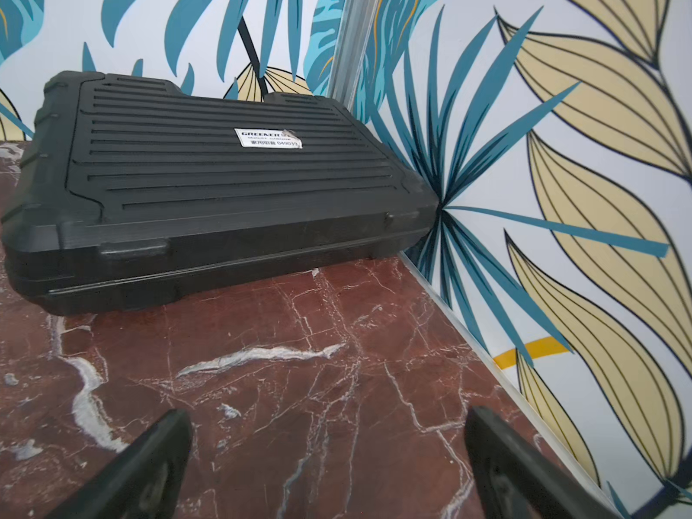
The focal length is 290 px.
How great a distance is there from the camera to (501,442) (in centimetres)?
8.0

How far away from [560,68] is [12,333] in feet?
1.505

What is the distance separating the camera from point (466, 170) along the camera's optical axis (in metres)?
0.342

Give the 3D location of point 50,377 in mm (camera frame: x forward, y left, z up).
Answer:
(175, 190, -71)

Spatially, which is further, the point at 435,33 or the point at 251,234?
the point at 435,33

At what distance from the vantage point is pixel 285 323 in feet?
0.833

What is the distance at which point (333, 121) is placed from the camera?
39.5cm

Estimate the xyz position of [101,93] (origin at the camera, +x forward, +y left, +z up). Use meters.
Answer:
(0.275, 0.248, 0.157)

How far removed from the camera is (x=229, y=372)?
21.2cm

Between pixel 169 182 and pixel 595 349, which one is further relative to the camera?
pixel 595 349

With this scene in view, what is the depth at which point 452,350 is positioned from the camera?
11.37 inches

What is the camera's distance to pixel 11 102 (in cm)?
31.0

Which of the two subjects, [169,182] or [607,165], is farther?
[607,165]

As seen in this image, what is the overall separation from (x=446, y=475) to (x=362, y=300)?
0.145 m

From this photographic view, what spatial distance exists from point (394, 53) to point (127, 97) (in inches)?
13.27

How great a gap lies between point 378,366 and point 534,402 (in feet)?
0.619

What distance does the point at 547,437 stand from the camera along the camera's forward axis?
0.254 m
